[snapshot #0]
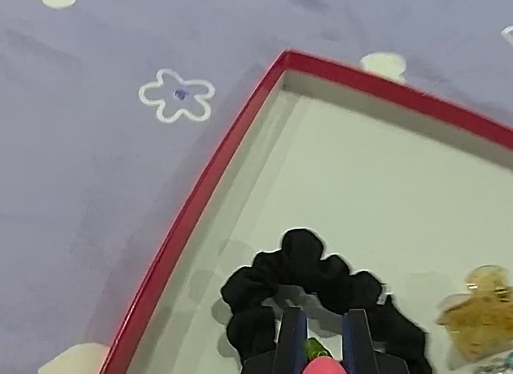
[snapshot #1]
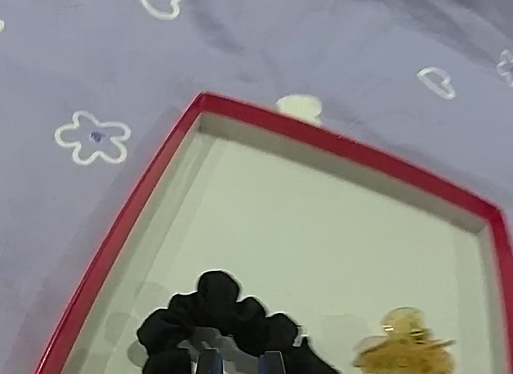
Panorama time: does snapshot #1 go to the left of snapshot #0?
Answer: no
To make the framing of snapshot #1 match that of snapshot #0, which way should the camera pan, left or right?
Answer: left
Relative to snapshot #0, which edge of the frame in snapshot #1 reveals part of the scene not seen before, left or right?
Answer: right
